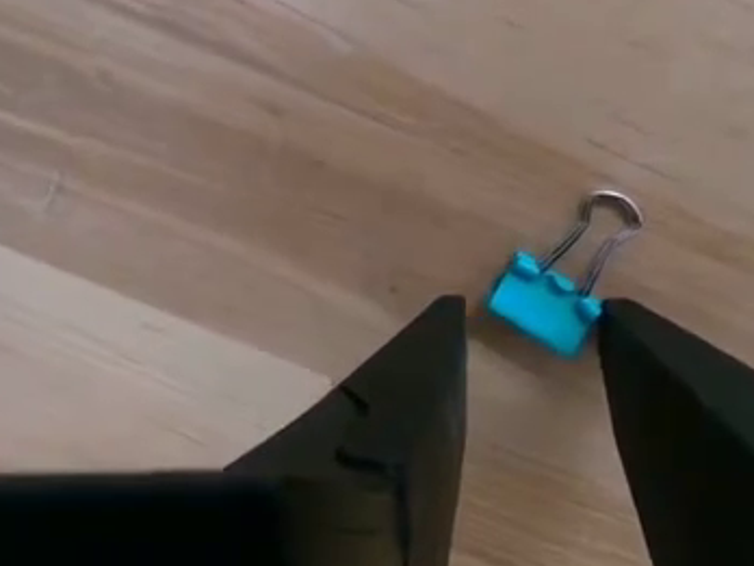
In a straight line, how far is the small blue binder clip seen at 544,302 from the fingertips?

about 9 mm

